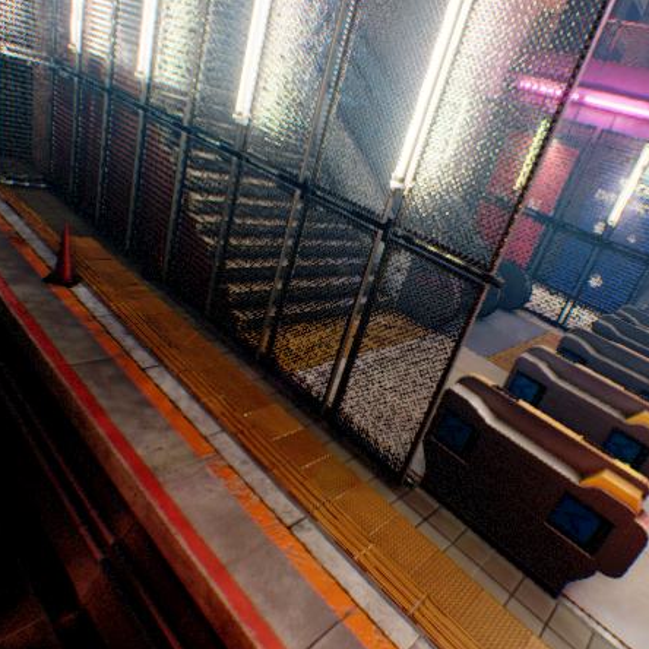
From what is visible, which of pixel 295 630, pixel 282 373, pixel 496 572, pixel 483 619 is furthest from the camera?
pixel 282 373

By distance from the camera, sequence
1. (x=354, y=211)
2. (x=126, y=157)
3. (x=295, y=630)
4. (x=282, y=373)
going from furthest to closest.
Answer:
(x=126, y=157) > (x=282, y=373) > (x=354, y=211) > (x=295, y=630)

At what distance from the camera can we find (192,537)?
3.98 m

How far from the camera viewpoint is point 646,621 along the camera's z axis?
4191 millimetres

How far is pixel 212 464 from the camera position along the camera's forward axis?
4.76 meters

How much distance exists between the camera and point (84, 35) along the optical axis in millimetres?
8850

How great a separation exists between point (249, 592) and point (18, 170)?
10.5 metres

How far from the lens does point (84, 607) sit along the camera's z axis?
15.2ft

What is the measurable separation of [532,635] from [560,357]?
3.37m

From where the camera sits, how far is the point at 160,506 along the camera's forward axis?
13.7 ft

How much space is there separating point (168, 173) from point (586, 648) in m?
8.25

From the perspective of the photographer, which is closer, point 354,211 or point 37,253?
point 354,211

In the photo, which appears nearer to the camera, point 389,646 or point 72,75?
point 389,646

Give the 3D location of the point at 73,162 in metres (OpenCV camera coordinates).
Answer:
(-4.94, -3.22, 9.86)

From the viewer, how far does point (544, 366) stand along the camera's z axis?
606cm

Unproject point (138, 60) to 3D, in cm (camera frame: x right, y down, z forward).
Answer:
(-319, -458, 848)

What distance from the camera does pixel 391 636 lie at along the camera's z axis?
11.7 feet

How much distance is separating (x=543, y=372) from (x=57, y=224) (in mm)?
8826

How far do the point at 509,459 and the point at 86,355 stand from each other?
4897 millimetres

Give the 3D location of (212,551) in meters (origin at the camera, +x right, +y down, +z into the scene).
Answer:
(-0.89, 1.85, 3.90)

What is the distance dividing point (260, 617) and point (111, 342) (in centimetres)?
399

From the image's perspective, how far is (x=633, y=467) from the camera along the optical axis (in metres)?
5.35

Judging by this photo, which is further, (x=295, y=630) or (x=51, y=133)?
(x=51, y=133)
